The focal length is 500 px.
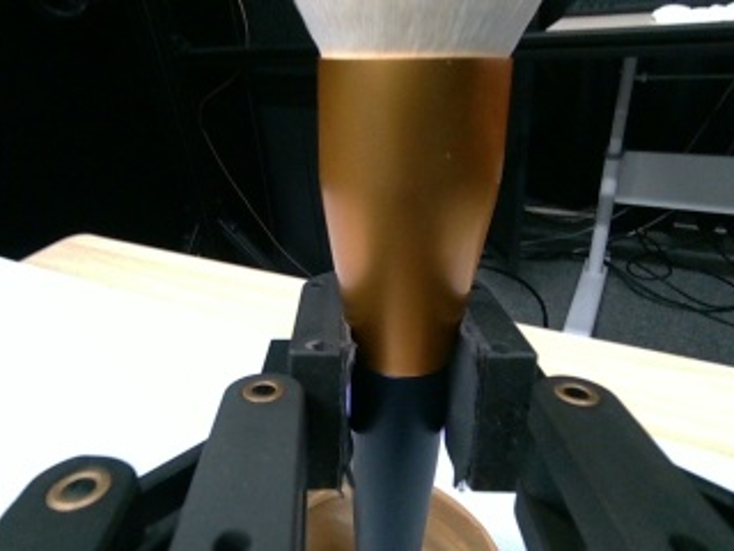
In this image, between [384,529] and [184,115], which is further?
[184,115]

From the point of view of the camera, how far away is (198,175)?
130.8 cm

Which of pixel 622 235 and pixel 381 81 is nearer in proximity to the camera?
pixel 381 81

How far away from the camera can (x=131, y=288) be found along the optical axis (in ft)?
1.48

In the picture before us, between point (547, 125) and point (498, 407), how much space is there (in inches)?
64.24

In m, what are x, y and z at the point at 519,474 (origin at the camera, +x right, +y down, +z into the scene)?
(0.023, 0.030, 0.076)

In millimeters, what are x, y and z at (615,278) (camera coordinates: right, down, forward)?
(779, 11, 1605)

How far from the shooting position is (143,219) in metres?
1.23

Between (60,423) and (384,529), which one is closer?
(384,529)

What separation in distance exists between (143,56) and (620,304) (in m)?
1.45

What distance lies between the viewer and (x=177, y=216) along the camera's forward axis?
1347 mm

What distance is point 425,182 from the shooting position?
0.07 m

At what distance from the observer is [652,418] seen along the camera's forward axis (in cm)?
28.6

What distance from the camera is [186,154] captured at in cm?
125.9

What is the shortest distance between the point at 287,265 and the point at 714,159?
1.17 m

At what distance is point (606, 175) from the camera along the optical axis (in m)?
1.34

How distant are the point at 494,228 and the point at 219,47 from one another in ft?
2.95

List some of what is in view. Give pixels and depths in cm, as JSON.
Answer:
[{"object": "brush", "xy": [414, 207], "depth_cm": 6.9}]
